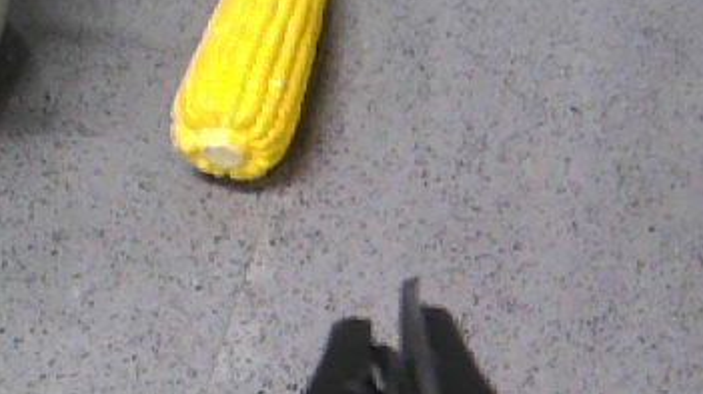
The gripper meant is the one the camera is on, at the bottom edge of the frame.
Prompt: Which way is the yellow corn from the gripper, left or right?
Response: The yellow corn? left.

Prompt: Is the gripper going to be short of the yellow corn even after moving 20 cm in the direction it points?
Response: Yes.

